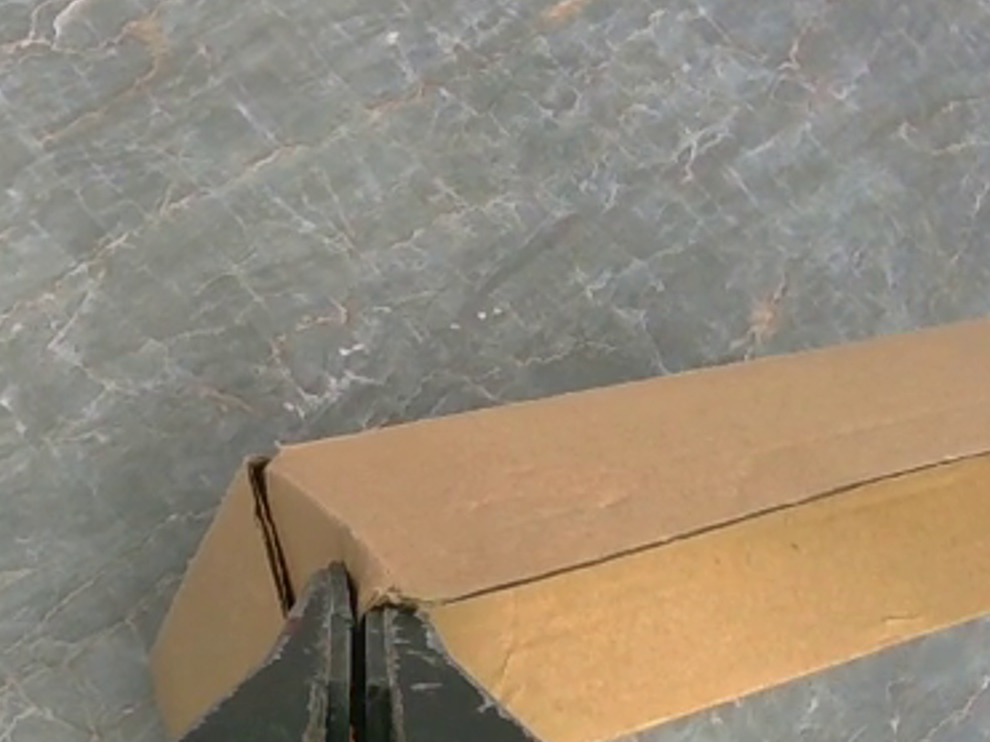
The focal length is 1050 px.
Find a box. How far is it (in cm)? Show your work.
Location: (868, 508)
Edge pixels: (664, 377), (723, 700)
Size in the image = √((723 − 664)² + (700 − 377)²) = 328 px
Real size ≈ 6.2 cm
Depth = focal length × real size ÷ size in the image = 1050 × 6.2 ÷ 328 = 19.8 cm
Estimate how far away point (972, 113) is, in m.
0.547
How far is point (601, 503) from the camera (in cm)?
16.6
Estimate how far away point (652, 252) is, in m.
0.450
